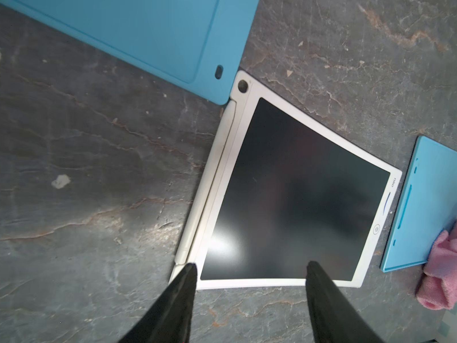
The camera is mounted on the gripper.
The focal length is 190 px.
finger-to-tablet @ [294, 197] gap (centimetres):
10.0
up/down move to align with the pink cloth @ [456, 277] (tool frame) (centimetres; use signs: + is down):
+20.9
distance camera to the pink cloth @ [456, 277] (centimetres):
31.7
the pink cloth @ [456, 277] horizontal offset from tool tip (centimetres; count right as positive):
+34.4
